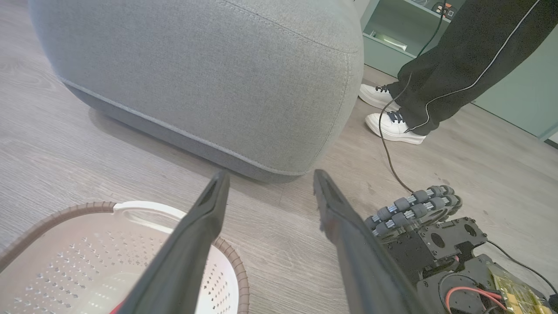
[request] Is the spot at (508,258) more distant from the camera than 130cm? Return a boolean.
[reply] false
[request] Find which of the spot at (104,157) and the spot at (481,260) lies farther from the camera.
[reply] spot at (104,157)
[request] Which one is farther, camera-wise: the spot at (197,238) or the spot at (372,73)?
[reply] spot at (372,73)
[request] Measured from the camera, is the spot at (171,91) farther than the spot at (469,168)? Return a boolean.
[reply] false
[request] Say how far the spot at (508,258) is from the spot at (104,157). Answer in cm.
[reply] 109.7
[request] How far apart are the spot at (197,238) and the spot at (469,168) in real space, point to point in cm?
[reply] 119.3
